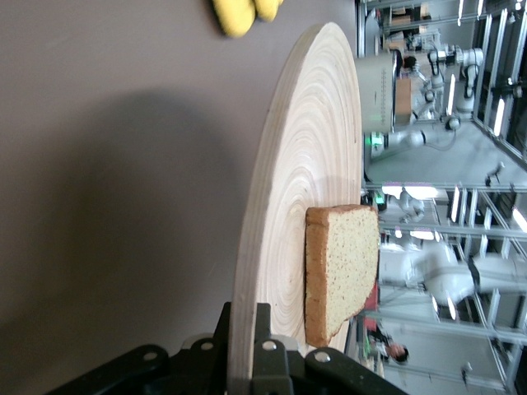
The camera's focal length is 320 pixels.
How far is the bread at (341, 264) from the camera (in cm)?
27.7
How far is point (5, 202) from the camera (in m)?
0.156
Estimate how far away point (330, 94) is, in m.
0.255
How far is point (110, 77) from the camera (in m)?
0.212
